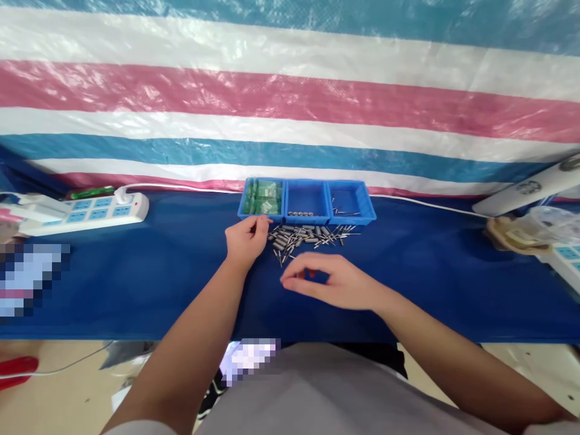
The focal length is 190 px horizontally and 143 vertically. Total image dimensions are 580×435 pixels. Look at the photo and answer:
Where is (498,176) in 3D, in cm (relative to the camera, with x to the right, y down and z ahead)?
(47.2, -12.4, 43.1)

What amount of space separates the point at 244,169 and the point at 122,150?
24.1 centimetres

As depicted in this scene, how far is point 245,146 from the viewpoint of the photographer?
0.39m

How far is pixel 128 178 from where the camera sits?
470 millimetres

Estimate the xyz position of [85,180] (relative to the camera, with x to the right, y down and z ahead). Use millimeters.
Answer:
(-513, -122, 476)

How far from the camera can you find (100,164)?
1.427ft

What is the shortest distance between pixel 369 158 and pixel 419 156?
0.10 metres

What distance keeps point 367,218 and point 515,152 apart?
31.4cm

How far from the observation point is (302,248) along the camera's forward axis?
1.335ft

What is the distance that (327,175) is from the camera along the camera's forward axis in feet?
1.58

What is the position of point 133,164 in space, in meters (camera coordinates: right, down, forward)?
(-0.353, -0.158, 0.426)

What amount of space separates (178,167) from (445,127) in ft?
1.76

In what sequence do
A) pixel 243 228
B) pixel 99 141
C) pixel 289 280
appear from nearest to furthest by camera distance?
pixel 289 280
pixel 243 228
pixel 99 141

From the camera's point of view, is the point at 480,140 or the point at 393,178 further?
the point at 393,178

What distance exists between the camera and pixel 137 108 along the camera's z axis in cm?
30.4

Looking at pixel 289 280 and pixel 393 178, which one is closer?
pixel 289 280

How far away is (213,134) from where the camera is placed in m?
0.36

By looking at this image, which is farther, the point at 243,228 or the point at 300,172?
the point at 300,172

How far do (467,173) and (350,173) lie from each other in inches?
9.50

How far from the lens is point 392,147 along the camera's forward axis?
379mm

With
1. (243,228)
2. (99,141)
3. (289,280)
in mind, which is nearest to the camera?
(289,280)

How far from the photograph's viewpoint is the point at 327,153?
40.5 centimetres

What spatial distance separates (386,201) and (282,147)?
1.139 feet
